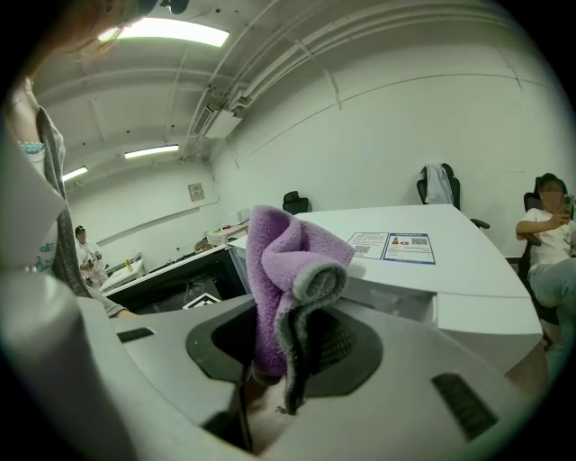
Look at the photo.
From the viewpoint of this photo, the point at (x=166, y=249) is 3.3 m away.
The estimated distance from the point at (x=298, y=113) to the cloth near (x=286, y=260) is 2.5 m.
The real-world distance between the point at (x=387, y=197) and the point at (x=166, y=249) is approximately 5.3 m.
The point at (x=387, y=197) appears at a camera distance of 1.4 m.
Comparing the point at (x=185, y=130) and the cloth near (x=286, y=260), the more distant object is the point at (x=185, y=130).
Depth-wise, of the point at (x=236, y=226) and the point at (x=298, y=272), the nearer is the point at (x=298, y=272).
The photo places the point at (x=298, y=113) at a depth of 1.7 m.
